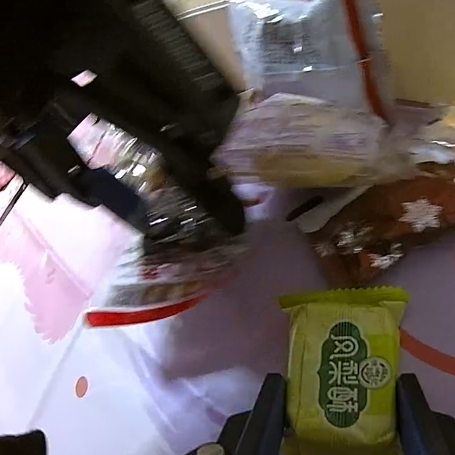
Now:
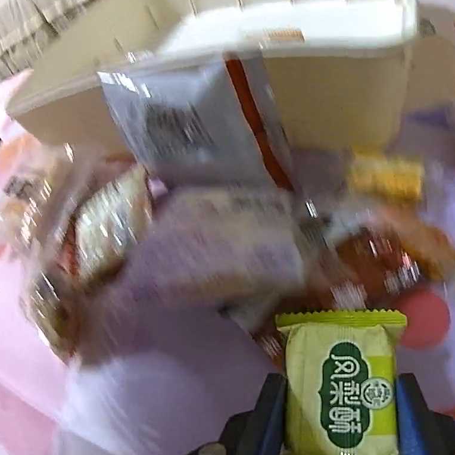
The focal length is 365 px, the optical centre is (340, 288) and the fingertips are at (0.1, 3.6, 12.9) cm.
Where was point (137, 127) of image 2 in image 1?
[253, 42]
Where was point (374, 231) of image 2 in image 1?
out of view
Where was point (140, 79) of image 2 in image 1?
[262, 0]
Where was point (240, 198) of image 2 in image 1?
[332, 105]
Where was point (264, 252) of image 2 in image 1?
[343, 136]
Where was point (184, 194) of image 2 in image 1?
[281, 96]
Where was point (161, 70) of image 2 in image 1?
out of view
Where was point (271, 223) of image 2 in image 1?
[356, 120]
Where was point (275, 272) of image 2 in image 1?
[348, 152]
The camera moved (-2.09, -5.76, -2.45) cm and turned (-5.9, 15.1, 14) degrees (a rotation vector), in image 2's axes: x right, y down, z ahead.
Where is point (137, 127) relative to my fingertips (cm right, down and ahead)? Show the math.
Same point in image 1: (253, 42)
Lens distortion: too large to triangulate
Depth ~ 17.2 cm
Right of the camera ~ -11.7 cm
Down from the camera ~ -9.3 cm
From the fingertips = (right, down, depth) - fingertips = (-11.7, -9.3, 17.2) - (0.1, 3.6, 12.9) = (-11.8, -12.9, 4.3) cm
Between the fingers? no
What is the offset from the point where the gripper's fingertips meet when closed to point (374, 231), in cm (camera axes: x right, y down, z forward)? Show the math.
Same point in image 1: out of view, so can't triangulate
Depth ~ 19.2 cm
Right of the camera = (x - centre x) * depth / focal length = (374 - 340) * 19.2 / 365 = 1.8 cm
Down from the camera = (y - centre y) * depth / focal length = (231 - 288) * 19.2 / 365 = -3.0 cm
From the fingertips = (right, down, depth) - fingertips = (1.8, -3.0, 19.2) - (0.1, 3.6, 12.9) = (1.7, -6.6, 6.3) cm
Between the fingers? no
